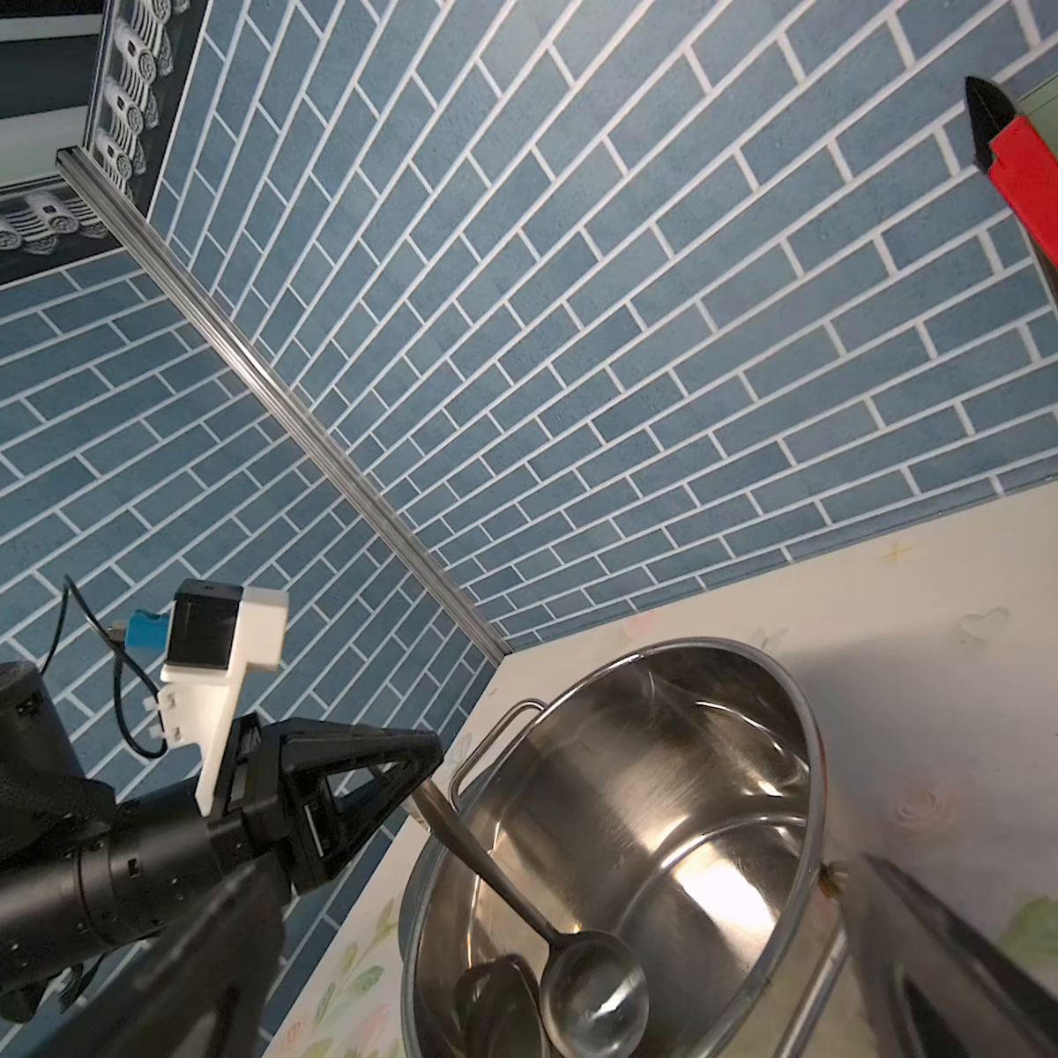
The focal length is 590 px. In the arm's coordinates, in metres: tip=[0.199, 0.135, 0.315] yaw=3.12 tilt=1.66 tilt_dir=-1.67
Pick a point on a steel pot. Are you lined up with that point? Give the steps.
Steel pot: pixel (644, 809)
Where the gripper would land if lowered straight down: below the picture
Gap right in the picture ≈ -0.094 m
Gap up in the picture ≈ 0.297 m
Picture right, in the arm's axes = (cos(yaw), sin(yaw)) = (cos(3.12), sin(3.12)) = (-1.000, 0.022)
Picture up, in the arm's axes = (-sin(yaw), cos(yaw)) = (-0.022, -1.000)
Move = gap right × picture right + gap up × picture up = -0.094 × (-1.000, 0.022) + 0.297 × (-0.022, -1.000) = (0.087, -0.299) m
Target = tip + move = (0.199, 0.135) + (0.087, -0.299) = (0.286, -0.164) m
Length of the move = √(0.087² + (-0.299)²) = 0.311 m
Lined up (within 0.02 m)? 0.311 ≥ 0.02, so no
